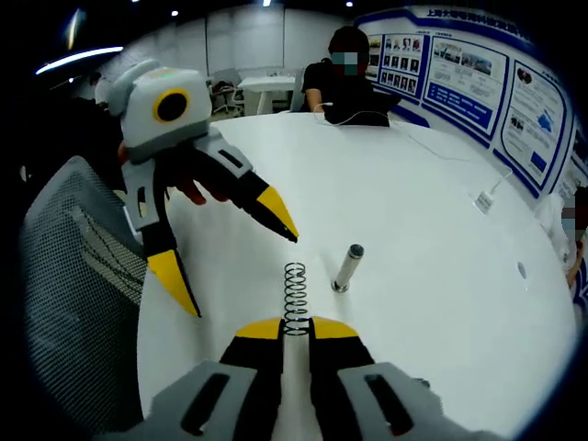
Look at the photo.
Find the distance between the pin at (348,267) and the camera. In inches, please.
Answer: About 5.5 in
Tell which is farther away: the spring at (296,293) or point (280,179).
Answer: Point (280,179)
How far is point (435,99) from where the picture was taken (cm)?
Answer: About 156.1 cm
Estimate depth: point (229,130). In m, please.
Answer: About 0.451 m
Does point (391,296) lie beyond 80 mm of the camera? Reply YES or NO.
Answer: YES
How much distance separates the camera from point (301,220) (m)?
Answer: About 0.231 m
